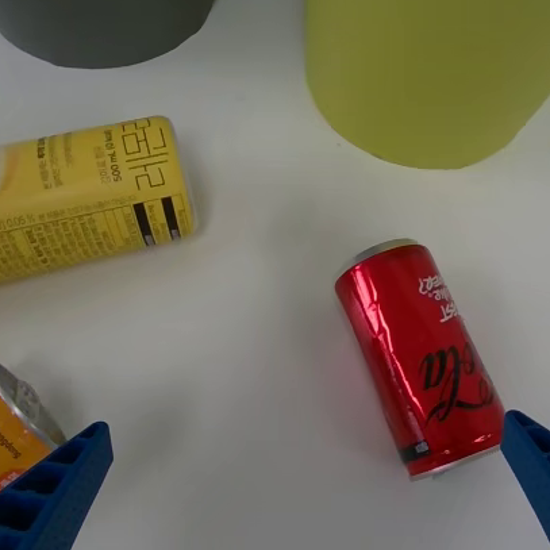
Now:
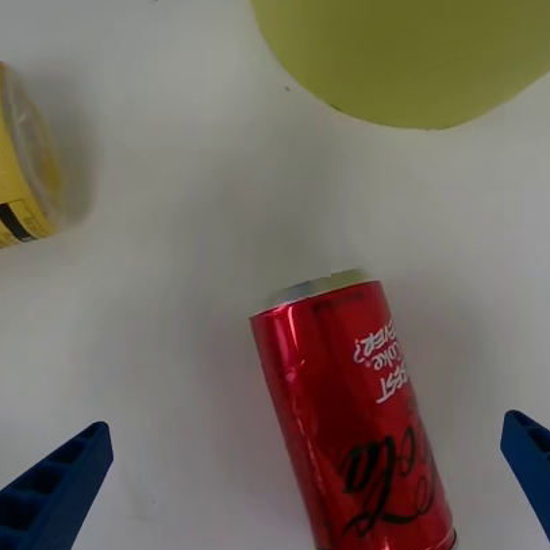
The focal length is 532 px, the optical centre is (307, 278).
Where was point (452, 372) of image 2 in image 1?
[491, 339]
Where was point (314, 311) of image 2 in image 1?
[384, 262]
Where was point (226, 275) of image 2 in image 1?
[307, 270]
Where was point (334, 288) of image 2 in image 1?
[399, 245]
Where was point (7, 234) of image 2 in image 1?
[164, 225]
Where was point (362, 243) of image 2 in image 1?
hidden
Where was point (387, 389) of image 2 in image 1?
[446, 314]
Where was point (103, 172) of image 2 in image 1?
[213, 203]
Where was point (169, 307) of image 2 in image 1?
[266, 294]
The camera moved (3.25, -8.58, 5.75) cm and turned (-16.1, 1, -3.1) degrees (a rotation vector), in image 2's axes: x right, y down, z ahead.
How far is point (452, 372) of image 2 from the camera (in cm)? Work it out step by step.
In image 1: (491, 339)
Lens distortion: small
With the camera's turn undone = (491, 339) rotated by (16.1, -1, 3.1) degrees = (482, 198)
Shift in y = 198 - 372 = -174 px
Pixels from centre = 198 - 278 = -80 px
Depth = (focal length · move down - pixels from centre · move ahead) / shift = (532 · (-8.58) - (-80) · 5.75) / (-174) = (-4564.56 - (-460)) / (-174) = -4104.56 / (-174) = 23.6 cm
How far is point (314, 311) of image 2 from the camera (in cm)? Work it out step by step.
In image 1: (384, 262)
Lens distortion: small
With the camera's turn undone = (384, 262) rotated by (16.1, -1, 3.1) degrees = (383, 112)
Shift in y = 112 - 311 = -199 px
Pixels from centre = 112 - 278 = -166 px
Depth = (focal length · move down - pixels from centre · move ahead) / shift = (532 · (-8.58) - (-166) · 5.75) / (-199) = (-4564.56 - (-954.5)) / (-199) = -3610.06 / (-199) = 18.1 cm
